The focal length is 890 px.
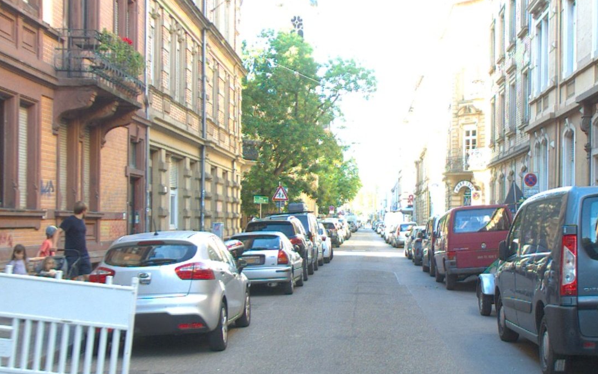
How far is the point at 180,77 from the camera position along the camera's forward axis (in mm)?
30451

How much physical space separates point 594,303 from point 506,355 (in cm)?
232

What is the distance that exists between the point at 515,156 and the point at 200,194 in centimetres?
1230

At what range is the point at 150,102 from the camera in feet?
82.3

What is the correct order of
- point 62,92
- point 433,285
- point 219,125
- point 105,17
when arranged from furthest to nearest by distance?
1. point 219,125
2. point 433,285
3. point 105,17
4. point 62,92

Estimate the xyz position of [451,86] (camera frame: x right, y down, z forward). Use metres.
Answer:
(10.34, -6.47, 60.07)

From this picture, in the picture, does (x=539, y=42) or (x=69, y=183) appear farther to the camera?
(x=539, y=42)

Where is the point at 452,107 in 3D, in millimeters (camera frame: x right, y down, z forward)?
(10196, -5042, 58713)

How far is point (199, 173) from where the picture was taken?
32.7m

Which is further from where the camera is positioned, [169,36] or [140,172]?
[169,36]

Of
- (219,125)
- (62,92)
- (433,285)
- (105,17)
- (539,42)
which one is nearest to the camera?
(62,92)

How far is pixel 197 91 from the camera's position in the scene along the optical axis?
108 ft

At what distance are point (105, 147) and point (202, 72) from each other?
1270cm

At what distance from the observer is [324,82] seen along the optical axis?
54.6 m

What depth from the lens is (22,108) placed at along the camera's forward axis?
16.4 meters

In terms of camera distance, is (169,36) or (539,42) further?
(539,42)

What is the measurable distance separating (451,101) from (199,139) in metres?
31.8

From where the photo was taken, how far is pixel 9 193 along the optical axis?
15741mm

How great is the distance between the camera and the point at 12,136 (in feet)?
51.8

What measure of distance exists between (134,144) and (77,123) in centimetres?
560

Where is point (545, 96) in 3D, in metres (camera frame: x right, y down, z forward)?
(8.01, -2.80, 28.65)

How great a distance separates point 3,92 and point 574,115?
16112 millimetres

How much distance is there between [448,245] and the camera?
21.3m
